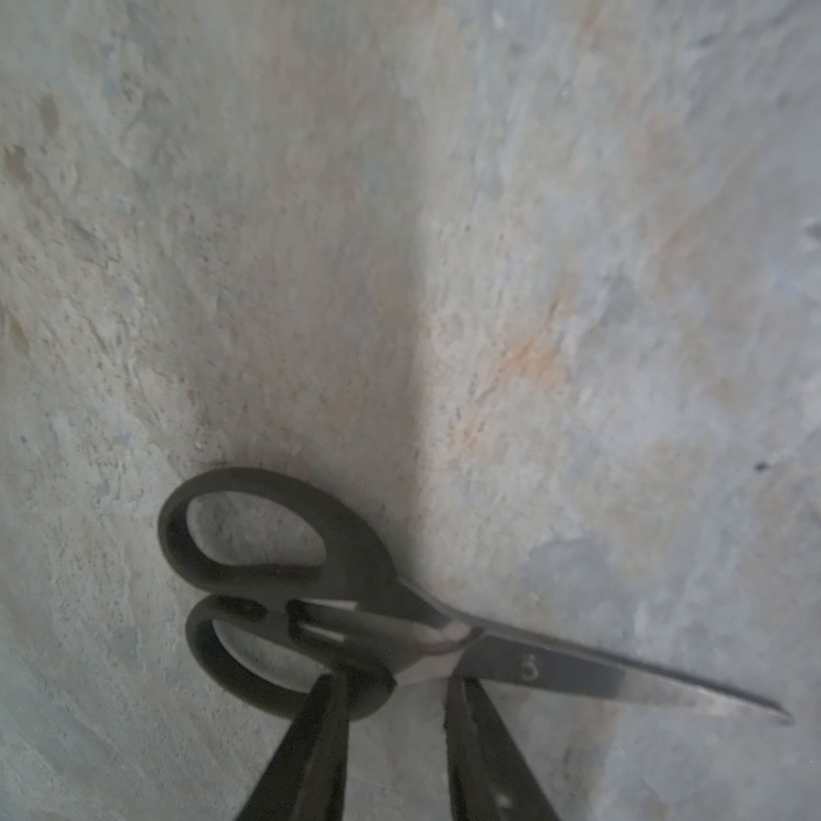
**Question:** fingers to the long scissors seen at <342, 611> how far
Round it.
**Answer:** Estimated at 2 centimeters.

